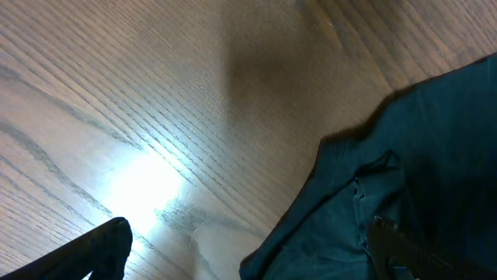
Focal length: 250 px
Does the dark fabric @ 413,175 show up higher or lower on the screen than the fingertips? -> higher
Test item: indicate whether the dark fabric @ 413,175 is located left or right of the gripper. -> right
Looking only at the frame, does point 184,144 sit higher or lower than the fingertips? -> higher
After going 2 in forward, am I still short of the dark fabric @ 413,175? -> yes
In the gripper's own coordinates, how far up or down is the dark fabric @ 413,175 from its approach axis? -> 2.8 in down
